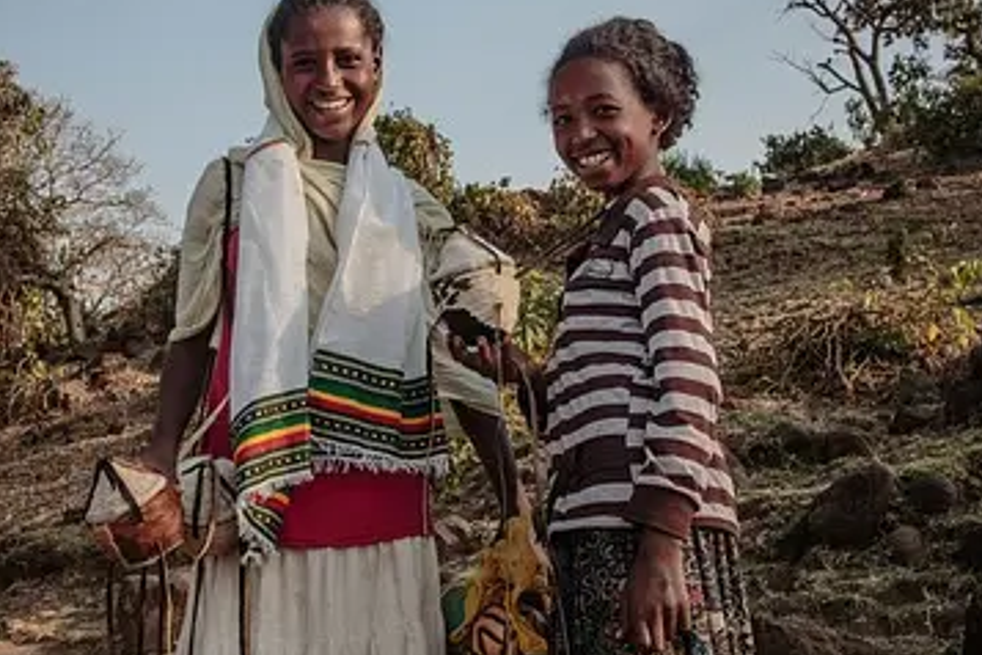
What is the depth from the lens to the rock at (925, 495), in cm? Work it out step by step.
Edge pixels: (899, 493), (961, 493)
Real span across the line of sight ≈ 24.4 cm
Apparent span = 961 - 899 = 62 px
Focal length ≈ 1470 px
Distance from the camera = focal length × real span / apparent span = 1470 × 24.4 / 62 = 578.5 cm
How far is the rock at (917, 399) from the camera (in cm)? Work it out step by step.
Edge pixels: (916, 372), (916, 432)
Real span across the line of sight ≈ 30.3 cm
Apparent span = 432 - 372 = 60 px
Distance from the camera = focal length × real span / apparent span = 1470 × 30.3 / 60 = 742.4 cm
